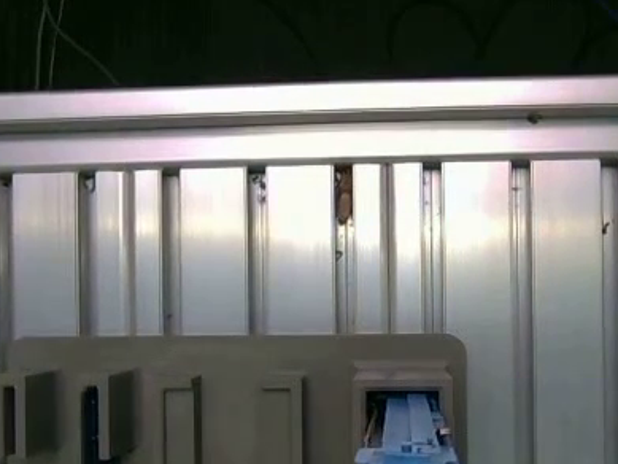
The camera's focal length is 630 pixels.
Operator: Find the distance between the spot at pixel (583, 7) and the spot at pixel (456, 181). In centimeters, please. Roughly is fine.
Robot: 98 cm
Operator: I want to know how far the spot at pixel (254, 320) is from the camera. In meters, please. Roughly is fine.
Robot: 0.29 m
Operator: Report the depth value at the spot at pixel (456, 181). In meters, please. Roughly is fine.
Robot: 0.28 m
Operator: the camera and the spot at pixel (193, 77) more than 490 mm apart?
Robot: Yep
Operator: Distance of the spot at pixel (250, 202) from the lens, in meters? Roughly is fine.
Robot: 0.30 m
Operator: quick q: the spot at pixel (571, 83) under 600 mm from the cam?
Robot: Yep
